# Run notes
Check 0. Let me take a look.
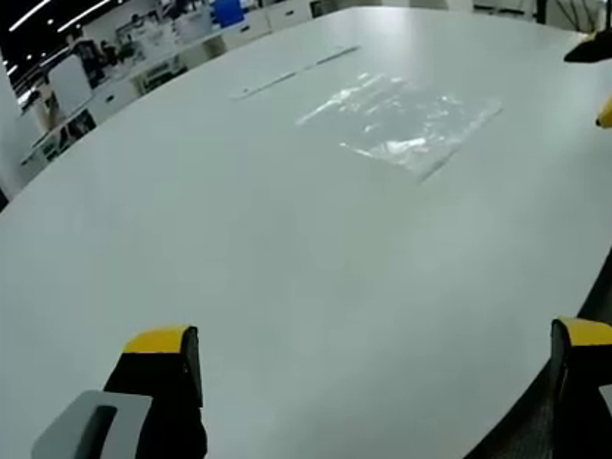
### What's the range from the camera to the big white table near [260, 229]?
About 27.2 cm

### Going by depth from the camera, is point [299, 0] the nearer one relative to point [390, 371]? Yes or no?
No

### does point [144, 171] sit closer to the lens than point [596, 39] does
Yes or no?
No

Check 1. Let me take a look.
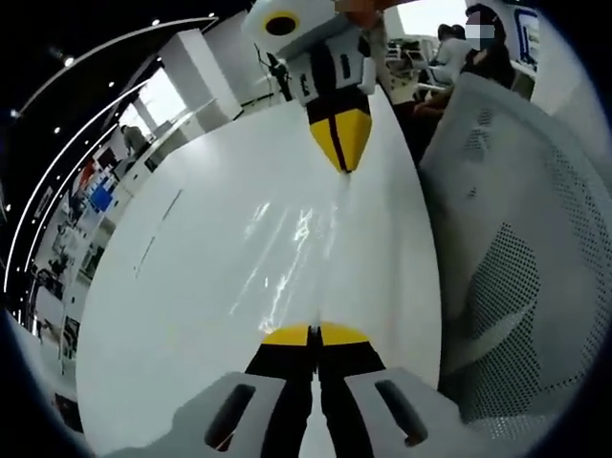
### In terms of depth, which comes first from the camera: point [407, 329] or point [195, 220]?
Point [407, 329]

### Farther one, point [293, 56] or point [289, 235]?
Point [289, 235]

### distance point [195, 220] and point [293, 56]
About 34.9 cm

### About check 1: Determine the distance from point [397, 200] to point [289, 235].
About 14.7 cm

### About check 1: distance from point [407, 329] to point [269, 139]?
About 49.6 cm

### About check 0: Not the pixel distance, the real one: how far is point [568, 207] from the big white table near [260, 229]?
About 25.8 cm

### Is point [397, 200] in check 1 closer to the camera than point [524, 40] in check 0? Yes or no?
Yes

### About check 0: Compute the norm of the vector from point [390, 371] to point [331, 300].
About 6.3 cm

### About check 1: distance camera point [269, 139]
About 47.6 cm

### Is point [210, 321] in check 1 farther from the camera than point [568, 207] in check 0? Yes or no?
Yes

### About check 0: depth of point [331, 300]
About 20.4 cm

